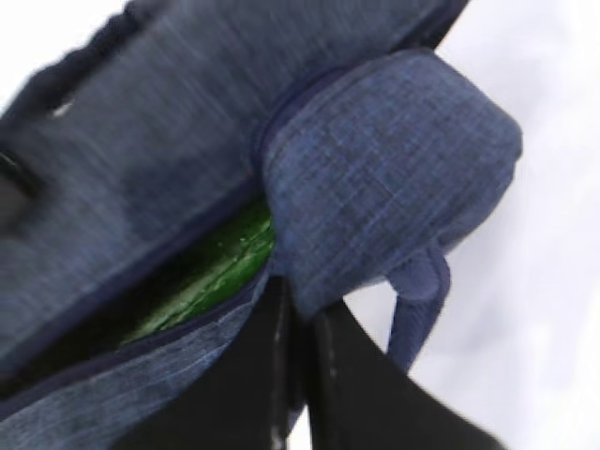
Q: what depth is the spot at pixel (551, 218) at
[a] 14.6 inches [b] 31.3 inches [c] 6.9 inches
A: [a] 14.6 inches
Q: Estimate depth: the spot at pixel (369, 394).
[a] 1.5 inches [b] 2.7 inches
A: [b] 2.7 inches
Q: Which one is deeper in the image, the spot at pixel (327, 395) or the spot at pixel (558, 223)?
[a] the spot at pixel (558, 223) [b] the spot at pixel (327, 395)
A: [a] the spot at pixel (558, 223)
Q: What's the camera's distance to the spot at pixel (47, 54)?
[a] 13.5 inches [b] 23.8 inches [c] 4.3 inches [d] 7.6 inches
A: [a] 13.5 inches
Q: Range to the spot at pixel (506, 394)?
[a] 9.8 inches [b] 6.8 inches [c] 14.2 inches
A: [c] 14.2 inches
